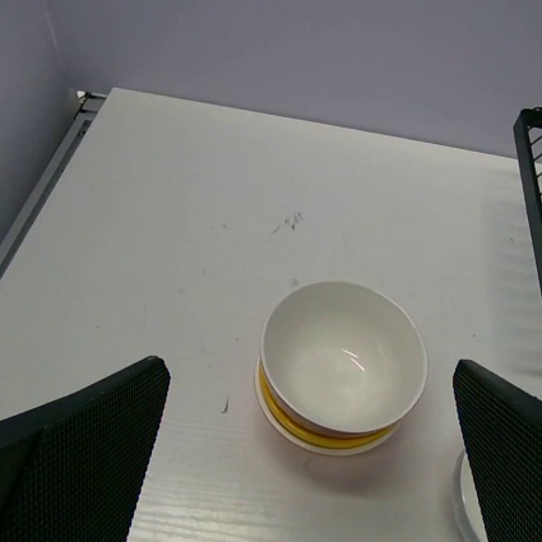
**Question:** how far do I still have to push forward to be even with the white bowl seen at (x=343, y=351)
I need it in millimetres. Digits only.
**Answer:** 139

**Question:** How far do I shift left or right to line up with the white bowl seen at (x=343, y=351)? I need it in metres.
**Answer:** right 0.016

